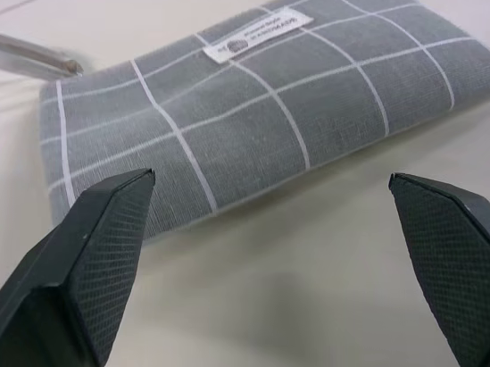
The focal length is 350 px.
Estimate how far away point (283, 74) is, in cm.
15.4
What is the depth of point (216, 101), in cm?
15.5
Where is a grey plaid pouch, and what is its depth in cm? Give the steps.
Pixel: (377, 66)
Endpoints: (48, 182), (450, 23)
Size in pixels = √((450 − 48)² + (182 − 23)²) = 432 px
Real size ≈ 20.0 cm
Distance = focal length × real size ÷ size in pixels = 350 × 20.0 ÷ 432 = 16.2 cm
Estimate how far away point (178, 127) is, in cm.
14.7
